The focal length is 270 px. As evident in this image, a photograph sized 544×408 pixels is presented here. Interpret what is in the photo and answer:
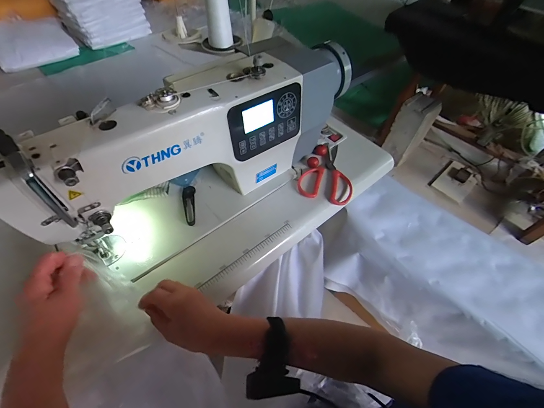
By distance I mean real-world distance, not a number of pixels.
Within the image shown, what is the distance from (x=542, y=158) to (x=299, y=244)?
164.5 cm

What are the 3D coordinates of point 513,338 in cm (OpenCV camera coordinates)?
(56.5, 31.5, 62.5)

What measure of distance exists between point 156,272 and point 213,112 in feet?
0.96

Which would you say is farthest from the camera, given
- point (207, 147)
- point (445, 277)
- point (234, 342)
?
point (445, 277)

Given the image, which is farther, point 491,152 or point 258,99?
point 491,152

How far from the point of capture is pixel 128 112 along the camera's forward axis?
0.37 meters

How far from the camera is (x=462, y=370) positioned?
0.28 m

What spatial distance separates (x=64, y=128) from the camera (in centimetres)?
34.0

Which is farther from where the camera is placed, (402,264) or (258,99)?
(402,264)

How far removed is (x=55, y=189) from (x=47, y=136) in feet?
0.23

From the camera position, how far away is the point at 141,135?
0.35 m

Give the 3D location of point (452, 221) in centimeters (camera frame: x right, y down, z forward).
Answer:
(54.7, 5.4, 81.0)

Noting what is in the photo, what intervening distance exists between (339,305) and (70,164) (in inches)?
45.18

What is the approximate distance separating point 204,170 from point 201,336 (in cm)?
36.4

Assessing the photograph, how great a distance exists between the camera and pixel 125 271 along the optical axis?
0.47 meters

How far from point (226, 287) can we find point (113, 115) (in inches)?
12.48

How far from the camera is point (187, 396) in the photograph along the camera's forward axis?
374 mm

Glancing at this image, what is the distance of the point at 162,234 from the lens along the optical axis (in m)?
0.51

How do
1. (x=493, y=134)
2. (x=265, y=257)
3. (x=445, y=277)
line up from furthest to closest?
(x=493, y=134), (x=445, y=277), (x=265, y=257)

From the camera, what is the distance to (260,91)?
42.3cm

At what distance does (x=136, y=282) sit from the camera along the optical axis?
458 mm

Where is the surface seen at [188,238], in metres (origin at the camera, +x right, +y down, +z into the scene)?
(-0.159, 0.067, 0.509)

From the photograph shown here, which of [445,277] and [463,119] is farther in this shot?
[463,119]
